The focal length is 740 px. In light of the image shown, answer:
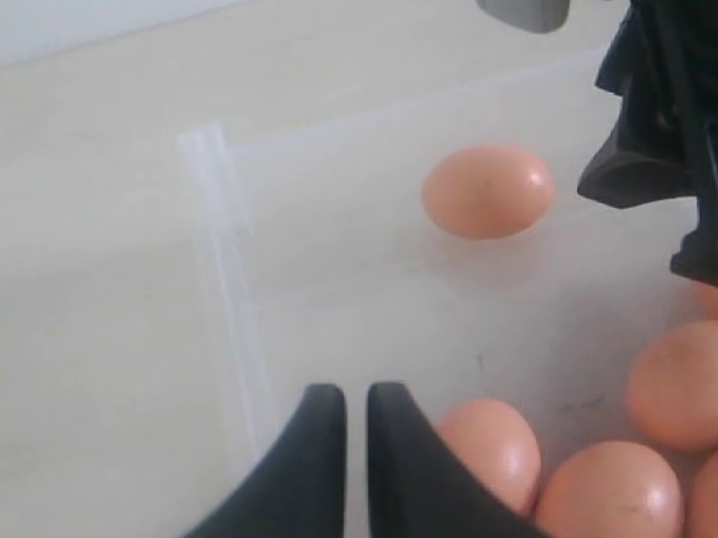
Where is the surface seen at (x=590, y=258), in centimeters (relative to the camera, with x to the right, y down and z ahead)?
(10.5, -0.5, 34.1)

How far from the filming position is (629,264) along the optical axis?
33.6 cm

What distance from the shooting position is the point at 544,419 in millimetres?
298

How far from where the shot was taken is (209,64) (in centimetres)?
47.1

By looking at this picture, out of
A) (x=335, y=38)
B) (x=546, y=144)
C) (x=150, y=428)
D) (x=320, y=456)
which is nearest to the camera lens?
(x=320, y=456)

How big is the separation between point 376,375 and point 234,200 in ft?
0.440

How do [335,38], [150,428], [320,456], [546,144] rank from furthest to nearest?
[335,38], [546,144], [150,428], [320,456]

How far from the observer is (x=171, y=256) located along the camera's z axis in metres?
0.380

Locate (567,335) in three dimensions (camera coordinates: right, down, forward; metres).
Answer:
(0.089, 0.028, 0.319)

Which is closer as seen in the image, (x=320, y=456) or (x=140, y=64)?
(x=320, y=456)

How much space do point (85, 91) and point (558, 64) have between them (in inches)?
11.37

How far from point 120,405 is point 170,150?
0.525 feet

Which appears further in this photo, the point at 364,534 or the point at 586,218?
the point at 586,218

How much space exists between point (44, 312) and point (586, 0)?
0.354 metres

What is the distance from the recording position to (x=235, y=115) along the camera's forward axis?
43.7 centimetres

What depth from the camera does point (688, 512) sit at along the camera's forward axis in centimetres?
23.4

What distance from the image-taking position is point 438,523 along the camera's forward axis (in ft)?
0.246

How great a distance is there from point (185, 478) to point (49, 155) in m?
0.232

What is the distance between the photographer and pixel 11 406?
341 millimetres

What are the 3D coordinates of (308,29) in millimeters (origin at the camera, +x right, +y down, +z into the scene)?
(-32, -153, 477)

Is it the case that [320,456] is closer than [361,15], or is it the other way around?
[320,456]

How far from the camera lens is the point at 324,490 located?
82 millimetres

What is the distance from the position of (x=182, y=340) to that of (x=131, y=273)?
0.176ft
